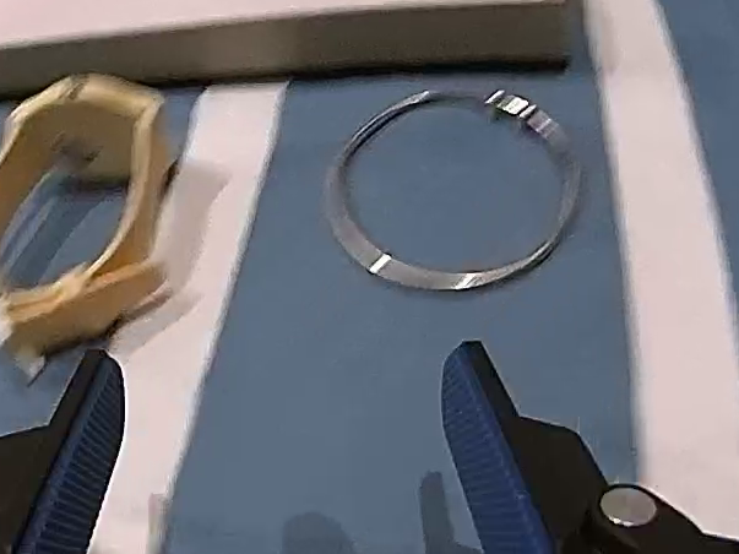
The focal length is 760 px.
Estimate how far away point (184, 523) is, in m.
0.16
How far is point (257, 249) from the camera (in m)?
0.21
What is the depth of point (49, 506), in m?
0.08
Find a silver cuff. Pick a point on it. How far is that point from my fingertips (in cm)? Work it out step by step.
Where the fingertips would meet: at (290, 383), depth ≈ 12.9 cm
Silver cuff: at (506, 104), depth ≈ 22.6 cm
Forward = object depth − fingertip depth = 22.6 − 12.9 = 9.7 cm
Right of the fingertips ≈ 6.7 cm
Down from the fingertips ≈ -5.8 cm
Straight-line distance = √(forward² + right² + down²) = √(9.7² + 6.7² + (-5.8)²) = 13.1 cm
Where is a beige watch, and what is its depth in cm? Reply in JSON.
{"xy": [98, 126], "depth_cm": 21.9}
